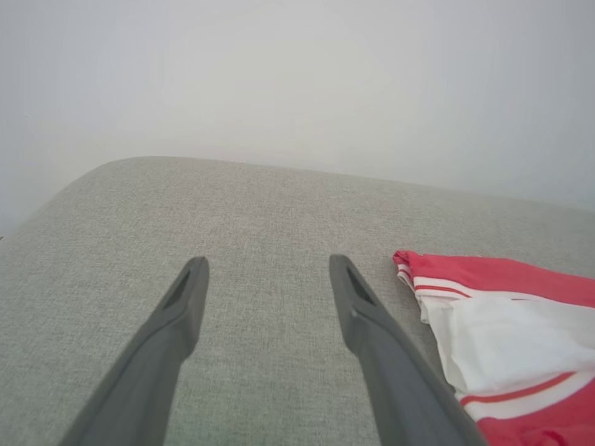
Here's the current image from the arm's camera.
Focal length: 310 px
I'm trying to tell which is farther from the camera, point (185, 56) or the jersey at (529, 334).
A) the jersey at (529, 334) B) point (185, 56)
B
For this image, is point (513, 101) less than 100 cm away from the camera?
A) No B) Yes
B
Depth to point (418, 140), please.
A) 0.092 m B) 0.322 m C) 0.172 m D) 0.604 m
D
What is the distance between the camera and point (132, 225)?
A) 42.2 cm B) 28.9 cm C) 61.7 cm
B
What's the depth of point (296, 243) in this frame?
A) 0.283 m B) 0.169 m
A
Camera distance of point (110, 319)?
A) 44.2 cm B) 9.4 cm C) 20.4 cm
C
